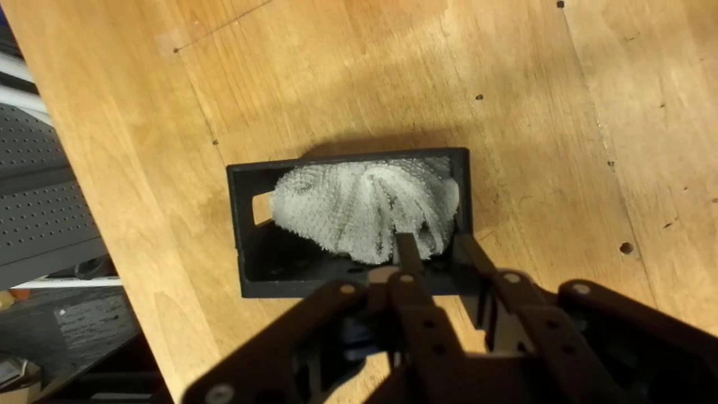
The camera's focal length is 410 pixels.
lens-to-point (331, 137) distance: 35.5 cm
proximity winner point (24, 200) vs the table seen at (371, 106): the table seen at (371, 106)
point (591, 164) distance to camera: 32.5 cm
point (180, 209) observed depth: 38.8 cm
nearest pick (point (578, 134), point (1, 258)): point (578, 134)
point (48, 23) distance from lens: 38.1 cm
